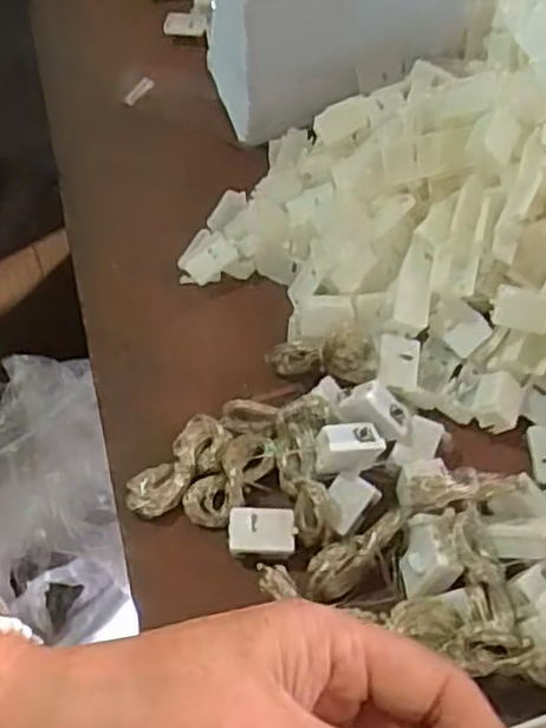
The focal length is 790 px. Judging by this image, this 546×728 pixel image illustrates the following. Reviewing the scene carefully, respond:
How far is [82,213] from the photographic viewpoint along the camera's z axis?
44.6cm

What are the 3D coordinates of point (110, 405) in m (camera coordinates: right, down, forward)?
(-0.078, 0.020, 0.374)

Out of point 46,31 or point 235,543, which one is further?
point 46,31

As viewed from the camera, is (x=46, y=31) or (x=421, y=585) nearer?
(x=421, y=585)

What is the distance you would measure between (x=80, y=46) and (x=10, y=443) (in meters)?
0.37

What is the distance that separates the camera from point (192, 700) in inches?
8.06

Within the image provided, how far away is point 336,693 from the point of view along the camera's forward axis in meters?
0.23

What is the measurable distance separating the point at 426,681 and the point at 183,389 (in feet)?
0.63

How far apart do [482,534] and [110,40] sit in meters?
0.43

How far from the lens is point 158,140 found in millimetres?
496

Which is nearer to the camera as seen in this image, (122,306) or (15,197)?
(122,306)

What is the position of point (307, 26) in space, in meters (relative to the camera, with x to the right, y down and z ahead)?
(0.019, -0.187, 0.449)

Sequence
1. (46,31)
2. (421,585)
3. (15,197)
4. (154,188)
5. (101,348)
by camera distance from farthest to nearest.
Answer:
(15,197)
(46,31)
(154,188)
(101,348)
(421,585)

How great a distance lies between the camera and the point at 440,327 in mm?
392

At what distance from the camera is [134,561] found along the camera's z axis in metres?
0.33

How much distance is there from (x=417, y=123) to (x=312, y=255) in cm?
8.4

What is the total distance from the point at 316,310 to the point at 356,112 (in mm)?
113

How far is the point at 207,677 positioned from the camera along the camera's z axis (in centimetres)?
21.2

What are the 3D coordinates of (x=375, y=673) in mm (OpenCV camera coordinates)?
(30, 92, 232)

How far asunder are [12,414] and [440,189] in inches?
19.50

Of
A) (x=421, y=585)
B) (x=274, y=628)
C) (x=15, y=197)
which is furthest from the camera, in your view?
(x=15, y=197)

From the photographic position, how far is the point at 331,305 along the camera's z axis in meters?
0.38

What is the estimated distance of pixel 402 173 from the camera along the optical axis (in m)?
0.39
